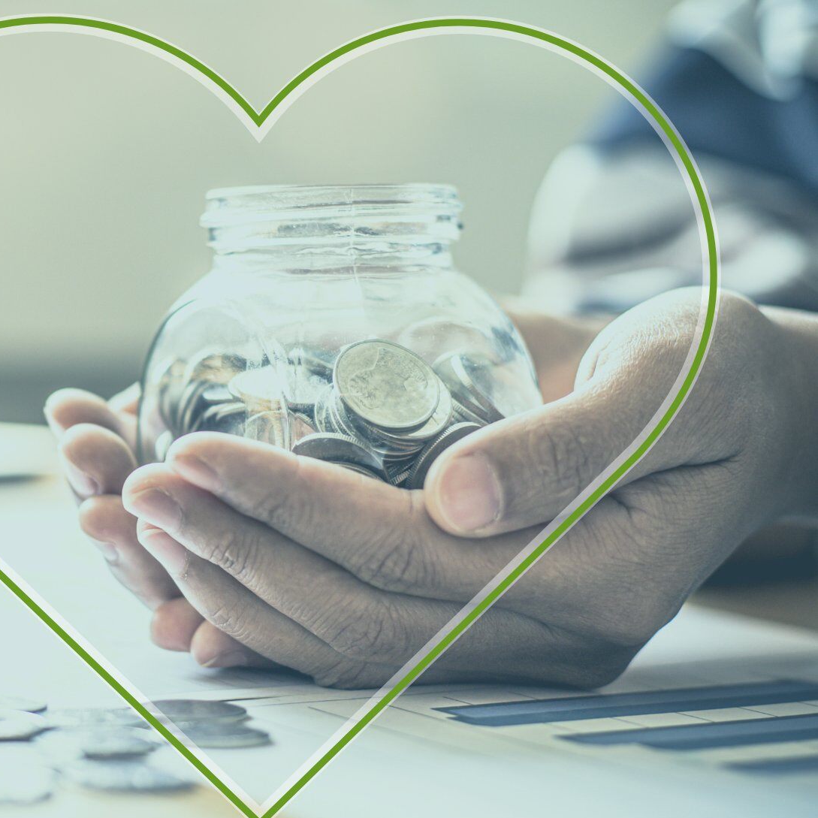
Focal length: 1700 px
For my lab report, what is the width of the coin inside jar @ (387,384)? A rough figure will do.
2 centimeters
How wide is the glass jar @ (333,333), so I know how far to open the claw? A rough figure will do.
8 centimeters
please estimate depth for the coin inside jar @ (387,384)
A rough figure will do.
35 centimeters
